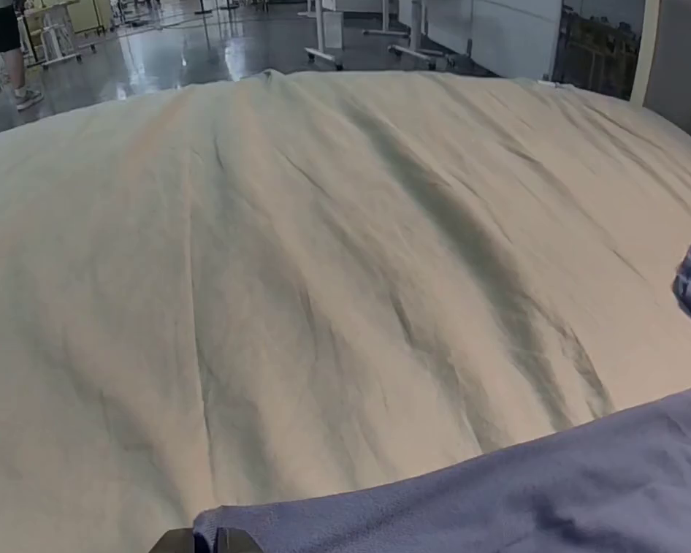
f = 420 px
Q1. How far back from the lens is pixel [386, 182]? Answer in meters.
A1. around 0.342 m

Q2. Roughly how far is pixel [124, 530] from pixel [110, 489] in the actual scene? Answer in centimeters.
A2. around 2.0 cm

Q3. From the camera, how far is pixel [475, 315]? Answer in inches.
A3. around 9.2 in

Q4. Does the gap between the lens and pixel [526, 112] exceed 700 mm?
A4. no

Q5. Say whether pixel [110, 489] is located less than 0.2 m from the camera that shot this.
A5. yes

